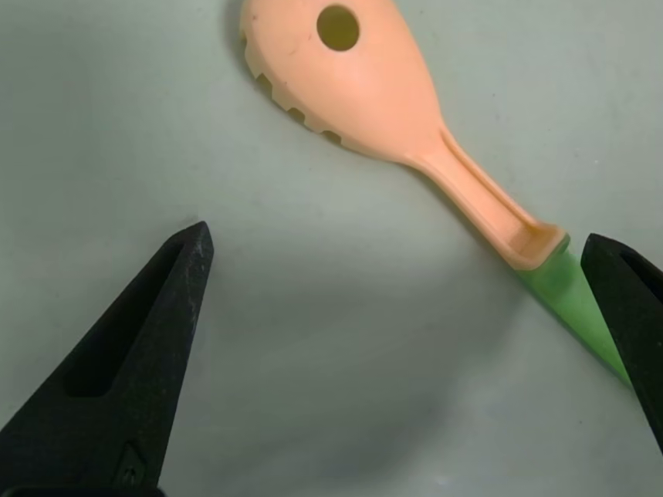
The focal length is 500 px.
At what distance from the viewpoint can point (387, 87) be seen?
118mm

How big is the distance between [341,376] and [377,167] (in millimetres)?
57

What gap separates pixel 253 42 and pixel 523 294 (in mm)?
97

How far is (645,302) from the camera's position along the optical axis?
0.299 feet

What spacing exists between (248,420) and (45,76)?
0.322 ft

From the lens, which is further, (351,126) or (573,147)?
(573,147)

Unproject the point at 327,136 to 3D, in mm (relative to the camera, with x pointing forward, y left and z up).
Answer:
(132, 1, 29)

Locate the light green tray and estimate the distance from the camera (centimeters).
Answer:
(57, 98), 12.4 centimeters

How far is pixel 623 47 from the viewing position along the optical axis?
5.70 inches

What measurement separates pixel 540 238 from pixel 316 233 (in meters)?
0.059

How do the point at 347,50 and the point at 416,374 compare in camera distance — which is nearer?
the point at 347,50

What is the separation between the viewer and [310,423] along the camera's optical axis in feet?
0.430

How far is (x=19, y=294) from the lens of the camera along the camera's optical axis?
122mm

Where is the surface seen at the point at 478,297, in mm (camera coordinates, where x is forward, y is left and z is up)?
(138, -41, -14)

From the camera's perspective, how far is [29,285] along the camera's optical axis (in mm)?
123

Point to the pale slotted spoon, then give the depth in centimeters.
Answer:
(359,83), 11.6 centimeters

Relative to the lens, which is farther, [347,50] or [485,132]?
[485,132]

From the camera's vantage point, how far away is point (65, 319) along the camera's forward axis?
0.124 m

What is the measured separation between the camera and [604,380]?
143 millimetres
